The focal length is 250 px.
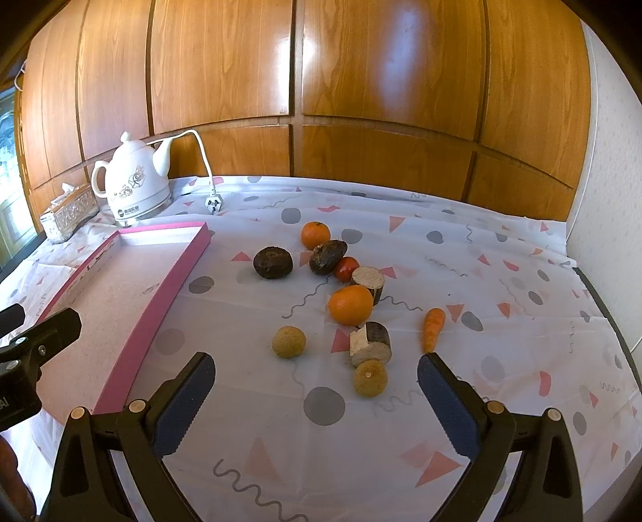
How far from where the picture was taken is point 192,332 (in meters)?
0.204

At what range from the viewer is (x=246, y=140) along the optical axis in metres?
0.456

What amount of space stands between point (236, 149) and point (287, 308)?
41.5 centimetres

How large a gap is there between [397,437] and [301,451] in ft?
0.219

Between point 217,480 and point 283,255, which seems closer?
point 217,480

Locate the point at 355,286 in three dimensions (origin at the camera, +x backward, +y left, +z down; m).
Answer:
(-0.223, -0.036, 0.006)

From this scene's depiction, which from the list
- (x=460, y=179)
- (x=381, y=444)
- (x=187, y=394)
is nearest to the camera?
(x=187, y=394)

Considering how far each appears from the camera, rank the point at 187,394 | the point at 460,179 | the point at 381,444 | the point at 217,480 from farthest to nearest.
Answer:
the point at 460,179, the point at 381,444, the point at 217,480, the point at 187,394

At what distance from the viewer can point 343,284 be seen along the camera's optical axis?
0.898 feet

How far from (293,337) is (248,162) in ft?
1.456

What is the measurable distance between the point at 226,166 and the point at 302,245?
328 millimetres

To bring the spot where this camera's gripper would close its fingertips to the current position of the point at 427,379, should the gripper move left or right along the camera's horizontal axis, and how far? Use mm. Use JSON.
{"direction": "right", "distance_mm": 47}

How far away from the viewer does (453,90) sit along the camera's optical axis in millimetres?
322

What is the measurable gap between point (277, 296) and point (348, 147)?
14.14 inches

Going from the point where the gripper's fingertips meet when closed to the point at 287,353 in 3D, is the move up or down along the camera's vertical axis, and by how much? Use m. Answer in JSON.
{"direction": "down", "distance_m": 0.021}

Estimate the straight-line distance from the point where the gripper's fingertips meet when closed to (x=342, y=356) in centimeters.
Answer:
7.7

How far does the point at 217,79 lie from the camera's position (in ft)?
1.199

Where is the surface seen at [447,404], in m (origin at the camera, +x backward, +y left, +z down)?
(-0.072, -0.048, 0.046)

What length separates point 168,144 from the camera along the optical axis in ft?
1.247

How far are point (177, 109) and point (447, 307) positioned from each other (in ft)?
2.156

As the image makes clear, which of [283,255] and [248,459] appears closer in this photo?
[248,459]

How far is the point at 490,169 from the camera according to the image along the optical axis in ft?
1.324

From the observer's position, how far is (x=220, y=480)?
109 mm

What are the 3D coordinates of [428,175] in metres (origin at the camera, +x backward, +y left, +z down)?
(-0.449, -0.237, -0.219)

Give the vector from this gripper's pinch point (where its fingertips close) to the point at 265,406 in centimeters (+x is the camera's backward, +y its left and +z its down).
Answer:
(-2.9, 3.7, 5.4)

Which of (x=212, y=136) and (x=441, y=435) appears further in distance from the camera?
(x=212, y=136)

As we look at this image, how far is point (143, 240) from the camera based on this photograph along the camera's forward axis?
319 mm
